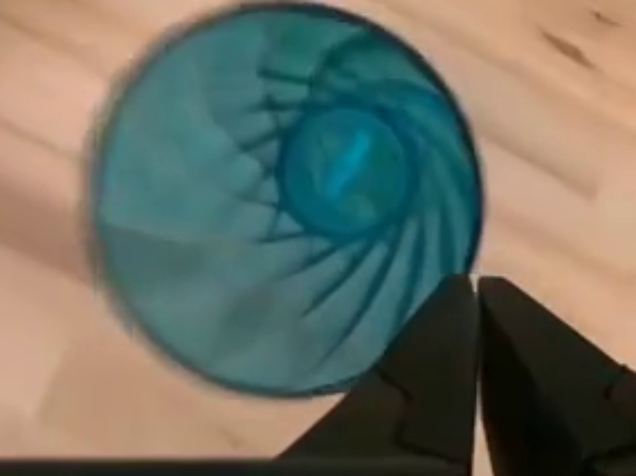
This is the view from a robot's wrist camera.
what is distance of pixel (468, 19) to the camera
No need to be exact.
12 inches

How far back from the lens is pixel (43, 95)? No need to be exact.
13 inches

What is the distance between the camera and pixel (167, 412)? No need to be exact.
14 inches

